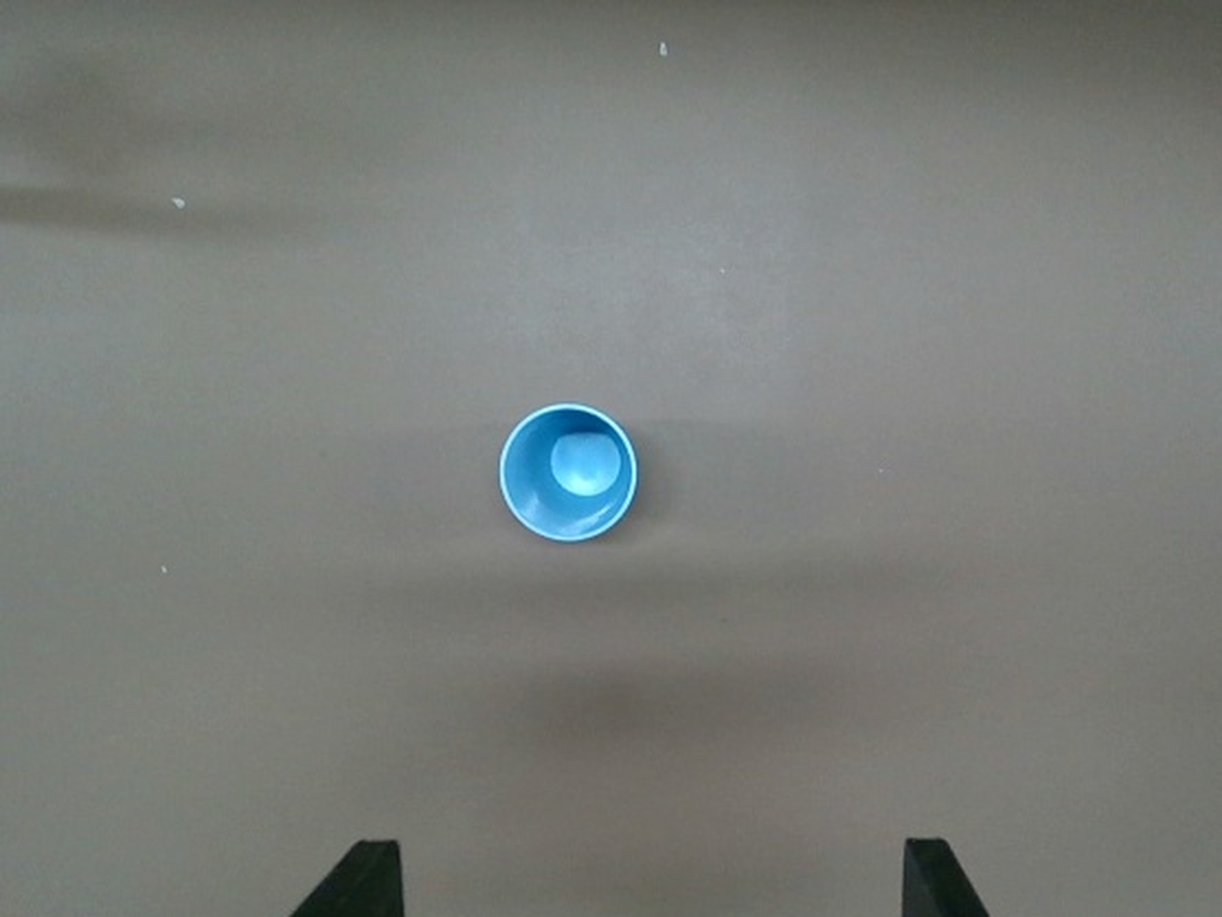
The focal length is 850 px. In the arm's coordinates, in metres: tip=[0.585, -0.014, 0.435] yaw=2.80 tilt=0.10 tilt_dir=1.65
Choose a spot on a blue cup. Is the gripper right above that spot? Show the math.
Blue cup: pixel (567, 459)
Spot straight below the gripper: (667, 512)
Gap right in the picture ≈ -0.067 m
Gap up in the picture ≈ 0.040 m
Picture right, in the arm's axes = (cos(yaw), sin(yaw)) = (cos(2.80), sin(2.80)) = (-0.942, 0.335)
Picture up, in the arm's axes = (-sin(yaw), cos(yaw)) = (-0.335, -0.942)
Move = gap right × picture right + gap up × picture up = -0.067 × (-0.942, 0.335) + 0.040 × (-0.335, -0.942) = (0.050, -0.060) m
Target = tip + move = (0.585, -0.014) + (0.050, -0.060) = (0.635, -0.074) m
Distance to move = √(0.050² + (-0.060)²) = 0.078 m
Lined up (within 0.02 m)? 0.078 ≥ 0.02, so no
